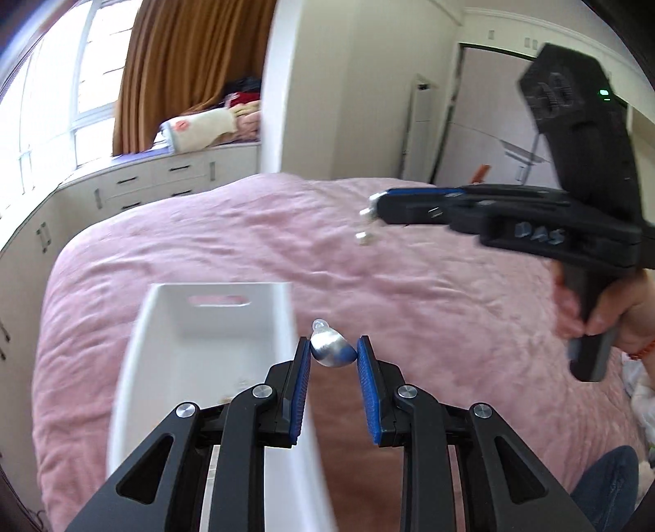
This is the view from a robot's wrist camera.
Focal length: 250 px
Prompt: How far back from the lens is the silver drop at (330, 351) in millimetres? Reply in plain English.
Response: It's about 112 mm away.

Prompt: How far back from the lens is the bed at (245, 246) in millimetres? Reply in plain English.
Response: It's about 513 mm away.

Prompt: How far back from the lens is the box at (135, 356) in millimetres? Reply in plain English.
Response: It's about 189 mm away.

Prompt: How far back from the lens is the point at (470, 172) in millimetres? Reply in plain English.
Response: It's about 2009 mm away.

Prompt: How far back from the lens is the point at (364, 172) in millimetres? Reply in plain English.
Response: It's about 1863 mm away.

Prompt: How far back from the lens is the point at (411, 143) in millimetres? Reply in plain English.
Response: It's about 1906 mm away.

